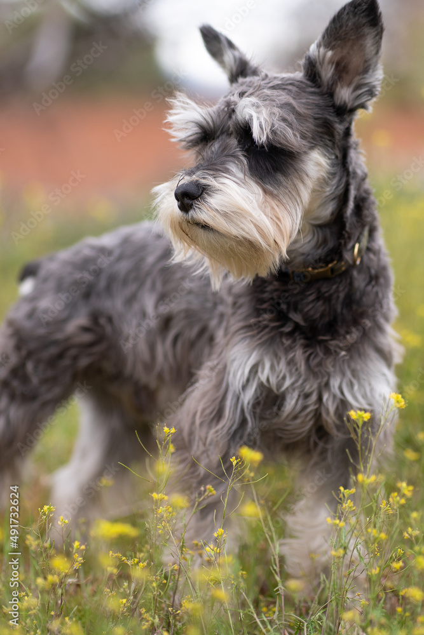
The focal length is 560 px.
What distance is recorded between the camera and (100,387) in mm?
4457

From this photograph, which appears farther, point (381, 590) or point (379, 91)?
point (379, 91)

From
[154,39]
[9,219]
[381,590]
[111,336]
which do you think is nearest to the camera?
[381,590]

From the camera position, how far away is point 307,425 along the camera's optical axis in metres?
3.08

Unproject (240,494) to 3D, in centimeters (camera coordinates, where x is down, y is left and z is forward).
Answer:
(97, -16, 310)

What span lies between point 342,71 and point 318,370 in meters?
1.65

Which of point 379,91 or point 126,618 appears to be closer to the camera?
point 126,618

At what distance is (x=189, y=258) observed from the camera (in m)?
3.53

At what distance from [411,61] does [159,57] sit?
11615 mm

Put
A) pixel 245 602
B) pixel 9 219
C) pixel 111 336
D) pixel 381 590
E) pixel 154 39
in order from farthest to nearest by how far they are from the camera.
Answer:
pixel 154 39 > pixel 9 219 > pixel 111 336 > pixel 245 602 > pixel 381 590

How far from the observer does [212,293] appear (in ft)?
12.3

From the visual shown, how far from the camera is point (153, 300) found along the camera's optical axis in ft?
13.0

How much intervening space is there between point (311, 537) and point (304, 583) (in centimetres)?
28

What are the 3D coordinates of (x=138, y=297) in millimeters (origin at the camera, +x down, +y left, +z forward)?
(-142, 518, 4000)

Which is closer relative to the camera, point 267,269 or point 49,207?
point 267,269

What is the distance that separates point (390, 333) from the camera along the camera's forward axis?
322cm

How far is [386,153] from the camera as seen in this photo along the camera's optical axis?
9.06 meters

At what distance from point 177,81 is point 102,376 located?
8.65 feet

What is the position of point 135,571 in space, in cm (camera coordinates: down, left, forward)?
(96, 29, 213)

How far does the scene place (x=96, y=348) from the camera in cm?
399

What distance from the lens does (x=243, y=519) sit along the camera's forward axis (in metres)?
3.16

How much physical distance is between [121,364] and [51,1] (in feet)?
72.5

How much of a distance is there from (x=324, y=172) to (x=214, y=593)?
209cm
